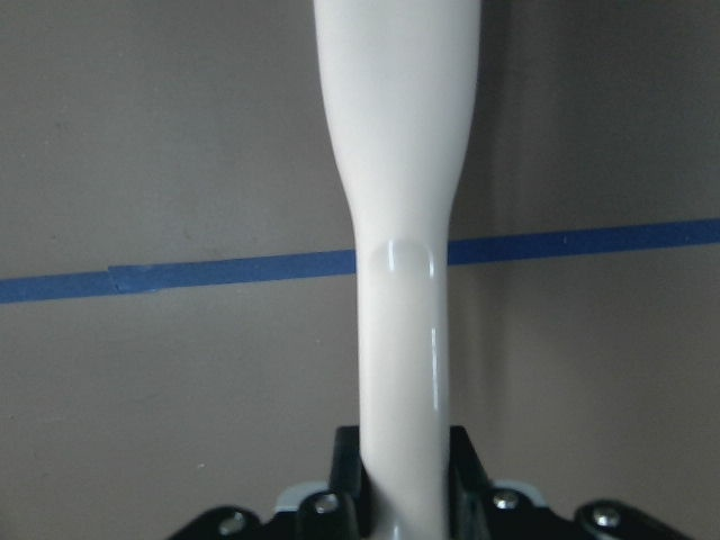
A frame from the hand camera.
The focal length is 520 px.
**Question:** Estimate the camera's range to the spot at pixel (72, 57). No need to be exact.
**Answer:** About 17cm

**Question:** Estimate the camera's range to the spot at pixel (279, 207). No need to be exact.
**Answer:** About 19cm

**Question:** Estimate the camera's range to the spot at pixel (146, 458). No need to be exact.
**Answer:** About 22cm

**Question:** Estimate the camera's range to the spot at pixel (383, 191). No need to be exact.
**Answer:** About 13cm

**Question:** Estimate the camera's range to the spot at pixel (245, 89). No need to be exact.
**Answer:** About 18cm

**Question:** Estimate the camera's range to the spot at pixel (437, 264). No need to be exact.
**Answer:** About 13cm

